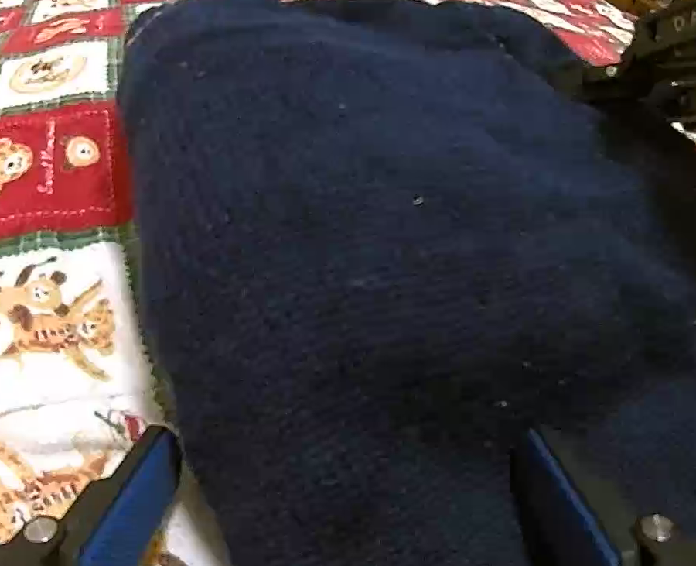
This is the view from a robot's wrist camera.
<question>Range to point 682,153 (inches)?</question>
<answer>Approximately 6.4 in.</answer>
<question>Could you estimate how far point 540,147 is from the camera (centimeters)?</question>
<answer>The depth is 14.7 cm.</answer>
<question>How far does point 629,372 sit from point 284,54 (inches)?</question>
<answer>roughly 5.3 in</answer>
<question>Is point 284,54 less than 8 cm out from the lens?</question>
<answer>No.</answer>
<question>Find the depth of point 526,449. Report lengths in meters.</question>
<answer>Approximately 0.090 m.</answer>
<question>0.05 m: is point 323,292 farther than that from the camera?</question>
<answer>Yes.</answer>
